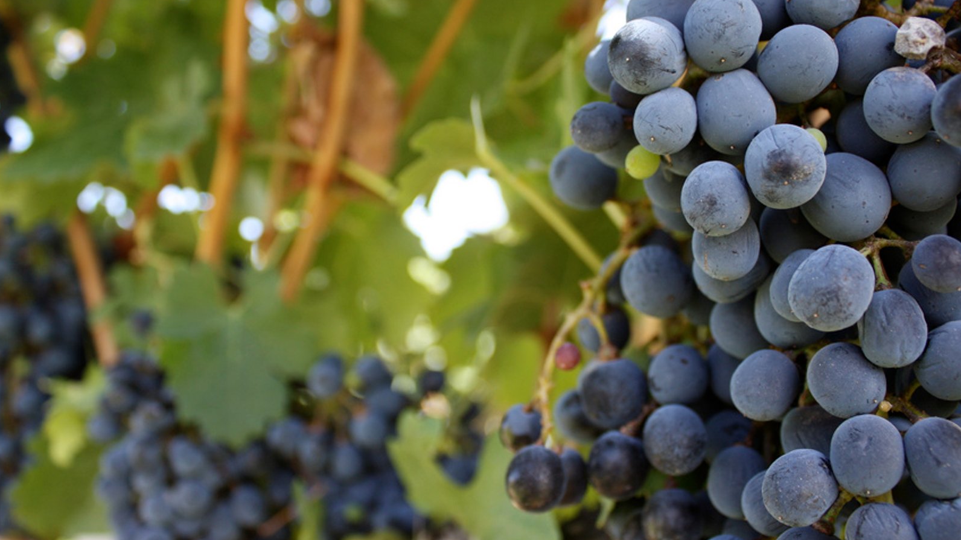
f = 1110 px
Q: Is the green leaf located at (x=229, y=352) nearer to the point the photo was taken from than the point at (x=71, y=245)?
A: Yes
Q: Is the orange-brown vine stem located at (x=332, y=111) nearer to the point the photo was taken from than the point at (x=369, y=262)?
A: Yes
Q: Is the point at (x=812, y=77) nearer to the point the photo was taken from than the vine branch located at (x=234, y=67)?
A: Yes
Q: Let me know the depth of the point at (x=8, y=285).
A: 52.9 cm, roughly.
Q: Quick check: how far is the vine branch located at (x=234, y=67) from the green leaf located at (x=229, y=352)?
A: Close to 13.0 cm.
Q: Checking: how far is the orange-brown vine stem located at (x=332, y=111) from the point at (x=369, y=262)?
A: That's roughly 12.4 cm.
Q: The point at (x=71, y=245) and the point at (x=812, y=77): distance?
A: Around 40.5 cm, point to point.
